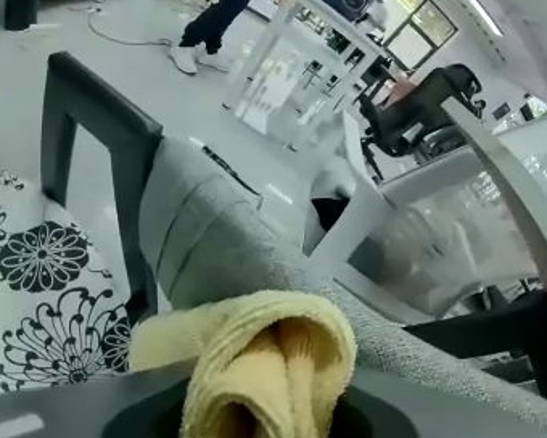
In this photo, does point (192,116) lie less than 6 ft from the point the shot was taken from? Yes or no? Yes
what depth is point (404,284) at
(Unit: feet) 1.6
Not the pixel distance, the real one: how far is point (404,284) from point (343,73) (feet)? 3.9
